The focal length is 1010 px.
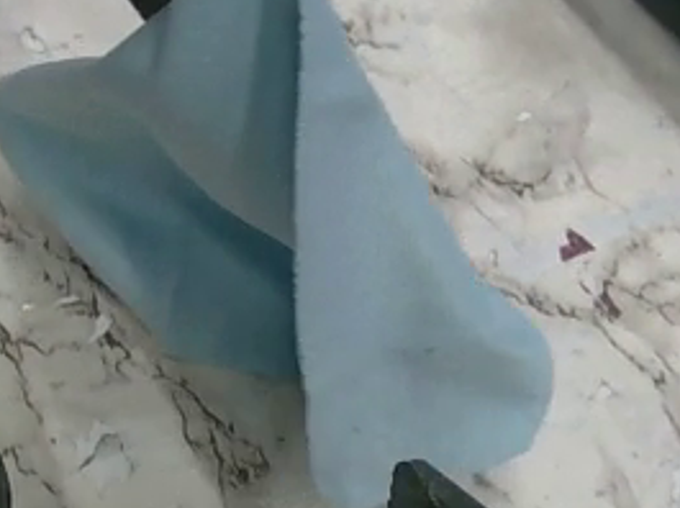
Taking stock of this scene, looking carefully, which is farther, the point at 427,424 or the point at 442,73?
the point at 442,73

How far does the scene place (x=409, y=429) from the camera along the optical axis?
17.7 cm

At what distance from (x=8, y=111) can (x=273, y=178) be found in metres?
0.070

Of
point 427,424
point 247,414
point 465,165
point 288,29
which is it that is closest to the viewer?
point 288,29

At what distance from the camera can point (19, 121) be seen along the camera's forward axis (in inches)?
7.73

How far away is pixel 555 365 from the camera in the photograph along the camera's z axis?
0.741 ft

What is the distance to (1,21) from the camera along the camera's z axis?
25.2cm

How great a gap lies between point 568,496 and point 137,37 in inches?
4.99

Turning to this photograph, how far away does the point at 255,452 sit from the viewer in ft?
0.662

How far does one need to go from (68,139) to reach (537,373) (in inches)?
3.89

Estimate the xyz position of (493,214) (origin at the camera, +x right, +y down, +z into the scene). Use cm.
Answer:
(3.6, -0.9, 24.6)

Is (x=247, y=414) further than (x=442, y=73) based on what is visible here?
No

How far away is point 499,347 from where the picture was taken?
0.586ft

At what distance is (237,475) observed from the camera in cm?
19.9

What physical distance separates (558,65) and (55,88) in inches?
5.61

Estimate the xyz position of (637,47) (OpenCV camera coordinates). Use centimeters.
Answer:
(7.9, -5.4, 28.5)

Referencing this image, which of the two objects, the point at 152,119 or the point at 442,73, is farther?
the point at 442,73

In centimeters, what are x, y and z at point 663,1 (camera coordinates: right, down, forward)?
(8.8, -6.9, 29.6)

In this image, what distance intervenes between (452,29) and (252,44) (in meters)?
0.139

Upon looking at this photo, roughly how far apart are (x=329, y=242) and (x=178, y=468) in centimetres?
6.8

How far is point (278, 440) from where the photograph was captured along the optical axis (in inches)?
8.05

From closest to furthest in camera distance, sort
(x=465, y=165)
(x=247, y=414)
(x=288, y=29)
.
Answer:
(x=288, y=29), (x=247, y=414), (x=465, y=165)

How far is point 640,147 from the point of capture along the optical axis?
0.870 feet
